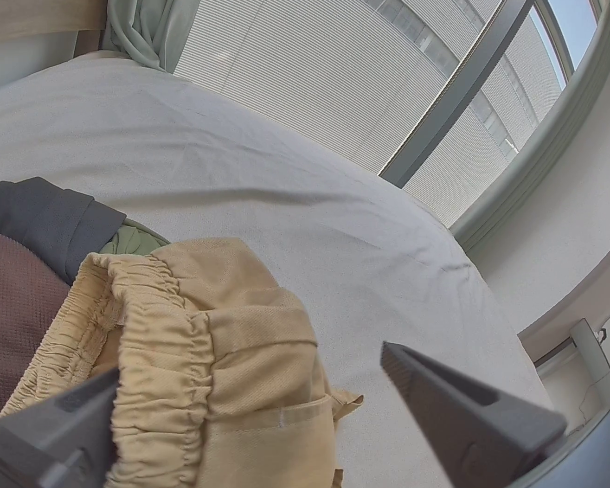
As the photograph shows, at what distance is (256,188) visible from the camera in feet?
1.444

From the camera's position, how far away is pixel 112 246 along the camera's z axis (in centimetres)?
16.6

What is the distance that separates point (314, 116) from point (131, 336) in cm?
123.5

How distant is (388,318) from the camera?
0.405 m

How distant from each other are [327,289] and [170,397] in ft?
1.045

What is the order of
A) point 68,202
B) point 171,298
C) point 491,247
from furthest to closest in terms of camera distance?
point 491,247
point 68,202
point 171,298

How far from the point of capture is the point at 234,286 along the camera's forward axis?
0.121 metres

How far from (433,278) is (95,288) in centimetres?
73.9

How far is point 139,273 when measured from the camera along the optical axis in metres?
0.089

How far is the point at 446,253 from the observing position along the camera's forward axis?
37.22 inches

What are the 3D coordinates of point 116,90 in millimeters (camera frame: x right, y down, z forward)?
(-455, -379, 409)

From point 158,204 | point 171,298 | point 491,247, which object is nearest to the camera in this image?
point 171,298

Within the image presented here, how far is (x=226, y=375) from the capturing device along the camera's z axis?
0.072 m

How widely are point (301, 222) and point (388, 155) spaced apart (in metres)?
1.144

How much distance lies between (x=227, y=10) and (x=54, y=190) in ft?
3.338

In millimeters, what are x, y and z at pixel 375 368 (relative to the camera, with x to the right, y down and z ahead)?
(99, 171, 310)

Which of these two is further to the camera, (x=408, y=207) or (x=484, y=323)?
(x=408, y=207)

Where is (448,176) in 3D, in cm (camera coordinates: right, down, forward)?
(94.3, -41.8, 143.0)

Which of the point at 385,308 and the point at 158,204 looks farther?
the point at 385,308

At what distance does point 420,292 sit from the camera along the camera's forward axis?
54.1cm

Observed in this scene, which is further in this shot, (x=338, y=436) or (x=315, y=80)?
(x=315, y=80)

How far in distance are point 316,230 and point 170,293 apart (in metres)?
0.386

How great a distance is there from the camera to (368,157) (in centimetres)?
133.6
